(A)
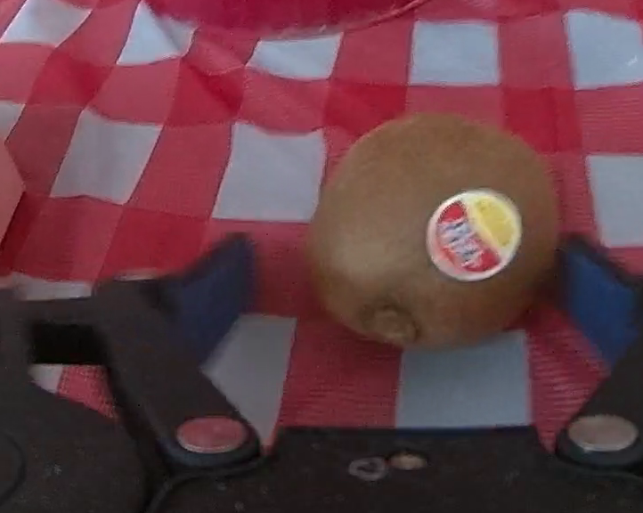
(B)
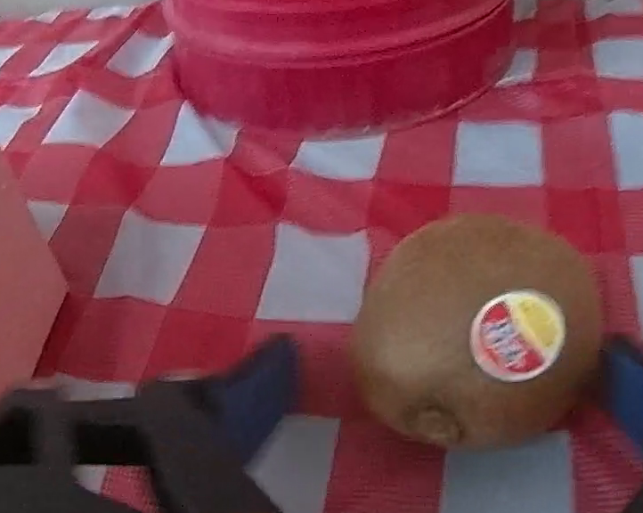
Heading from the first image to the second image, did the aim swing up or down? up
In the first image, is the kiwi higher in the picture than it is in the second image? yes
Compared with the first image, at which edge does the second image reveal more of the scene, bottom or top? top
